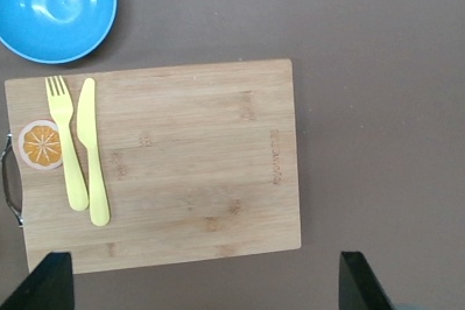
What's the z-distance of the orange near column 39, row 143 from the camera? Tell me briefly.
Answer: Roughly 51.0 cm.
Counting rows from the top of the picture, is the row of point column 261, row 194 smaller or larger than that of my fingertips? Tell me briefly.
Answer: The row number is smaller for point column 261, row 194.
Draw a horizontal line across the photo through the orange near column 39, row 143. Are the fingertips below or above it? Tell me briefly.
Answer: In the photo, the fingertips are below the orange near column 39, row 143.
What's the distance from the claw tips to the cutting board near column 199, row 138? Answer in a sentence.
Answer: Distance is 37.0 cm.
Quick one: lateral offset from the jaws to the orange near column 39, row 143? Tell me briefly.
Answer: Just about 21.3 cm left.
